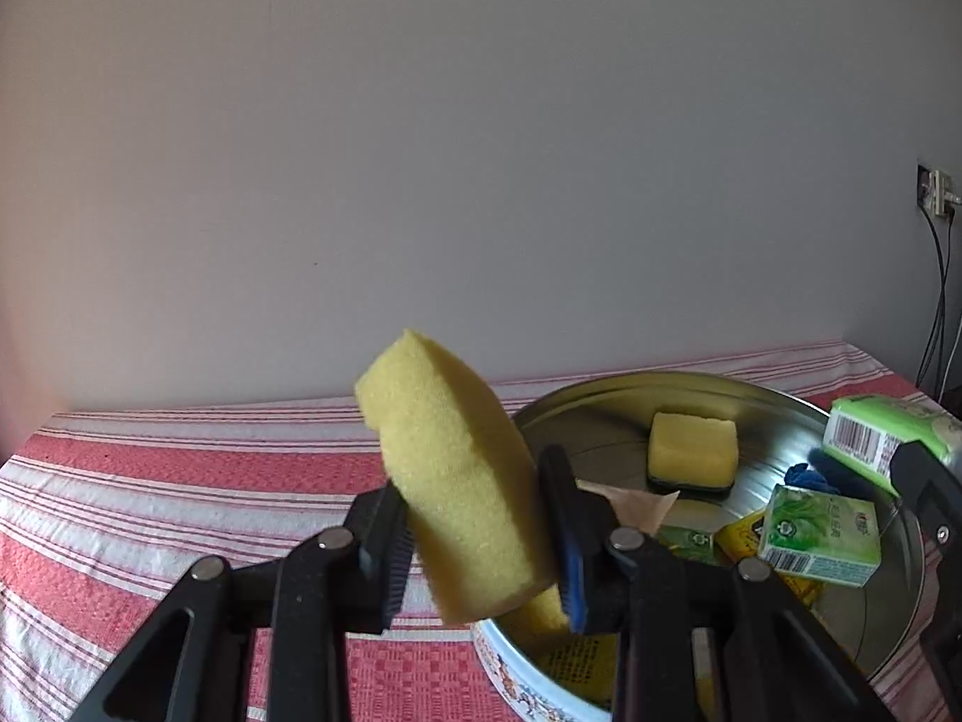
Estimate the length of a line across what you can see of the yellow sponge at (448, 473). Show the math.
Physical size ≈ 3.2 cm
Endpoints: (401, 492), (525, 444)
Apparent size = √((525 - 401)² + (492 - 444)²) = 133 px
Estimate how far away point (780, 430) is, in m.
0.268
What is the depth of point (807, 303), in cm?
45.8
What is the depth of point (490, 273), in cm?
40.1
